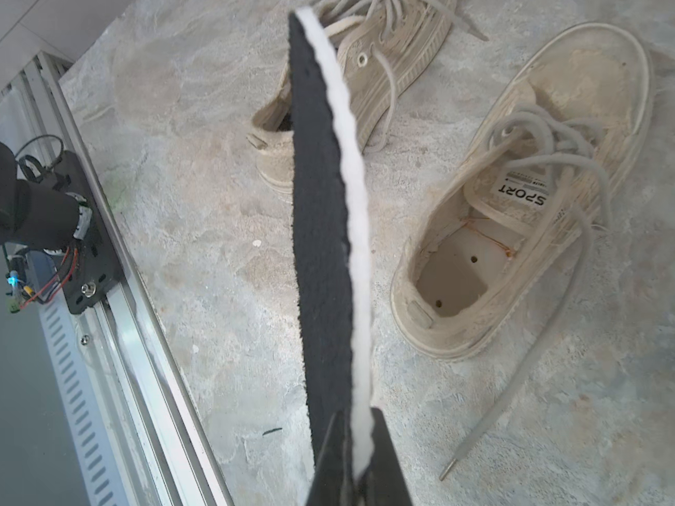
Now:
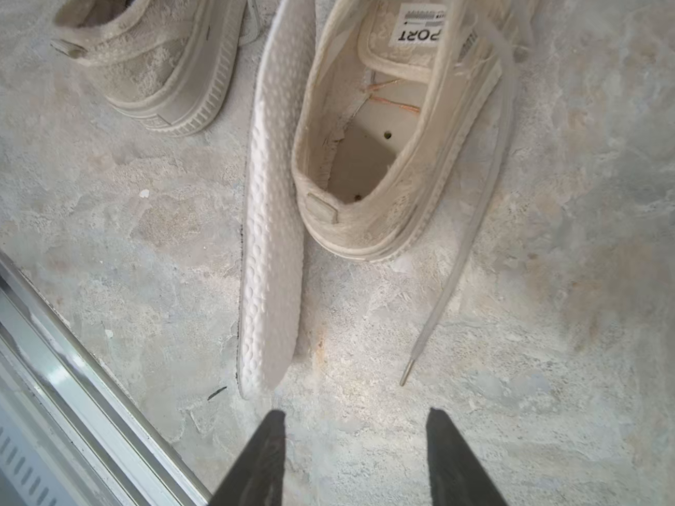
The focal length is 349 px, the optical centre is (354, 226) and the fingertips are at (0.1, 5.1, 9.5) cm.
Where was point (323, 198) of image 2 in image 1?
[424, 308]
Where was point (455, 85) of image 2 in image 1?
[541, 245]
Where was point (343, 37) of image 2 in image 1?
[459, 186]
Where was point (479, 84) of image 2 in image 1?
[561, 242]
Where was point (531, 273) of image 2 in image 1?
[580, 412]
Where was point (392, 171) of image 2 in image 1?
[482, 300]
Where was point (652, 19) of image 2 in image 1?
out of view
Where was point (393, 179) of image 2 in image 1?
[481, 306]
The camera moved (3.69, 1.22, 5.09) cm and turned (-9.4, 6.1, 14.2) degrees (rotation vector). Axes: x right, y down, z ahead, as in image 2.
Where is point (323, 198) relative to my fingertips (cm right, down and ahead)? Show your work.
In image 1: (424, 308)
Lens distortion: small
Corrected for the turn = (424, 308) rotated by (9.4, -6.1, -14.2) degrees = (396, 235)
Disparity in x = 396 − 323 = 73 px
Pixels from centre = 396 − 354 = 42 px
Depth = (focal length × move right − pixels from centre × move ahead) / disparity = (349 × 3.69 − 42 × 5.09) / 73 = (1287.81 − 213.78) / 73 = 1074.03 / 73 = 14.7 cm
Right of the camera = (x − centre x) × depth / focal length = (323 − 354) × 14.7 / 349 = -1.3 cm
Down from the camera = (y − centre y) × depth / focal length = (198 − 226) × 14.7 / 349 = -1.2 cm
Offset = (right, down, depth) − fingertips = (-1.3, -1.2, 14.7) − (0.1, 5.1, 9.5) = (-1.4, -6.3, 5.2) cm
Between the fingers? no
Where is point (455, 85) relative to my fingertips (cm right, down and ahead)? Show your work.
In image 1: (541, 245)
Lens distortion: small, but non-square pixels can throw off triangulation
Depth ≈ 16.4 cm
Right of the camera ≈ 4.8 cm
Down from the camera ≈ -6.2 cm
Offset = (right, down, depth) − fingertips = (4.8, -6.2, 16.4) − (0.1, 5.1, 9.5) = (4.7, -11.3, 6.9) cm
Between the fingers? no
